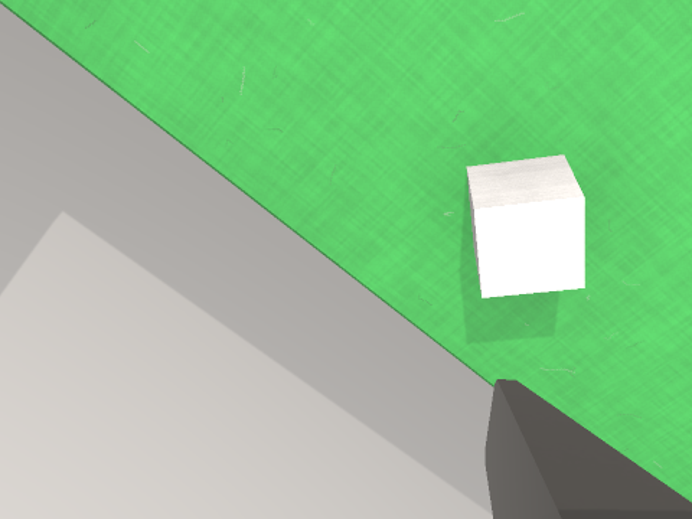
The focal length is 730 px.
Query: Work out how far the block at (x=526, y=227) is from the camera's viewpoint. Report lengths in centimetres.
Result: Its depth is about 25.2 centimetres.
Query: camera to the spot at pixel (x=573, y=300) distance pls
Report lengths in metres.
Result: It's roughly 0.309 metres from the lens.
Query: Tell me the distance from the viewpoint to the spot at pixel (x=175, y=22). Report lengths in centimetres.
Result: The depth is 26.1 centimetres.
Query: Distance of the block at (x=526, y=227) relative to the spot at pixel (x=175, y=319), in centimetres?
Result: I get 39.2 centimetres.
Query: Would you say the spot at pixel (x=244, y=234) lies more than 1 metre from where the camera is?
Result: No.
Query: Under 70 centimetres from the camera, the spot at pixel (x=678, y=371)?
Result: Yes.
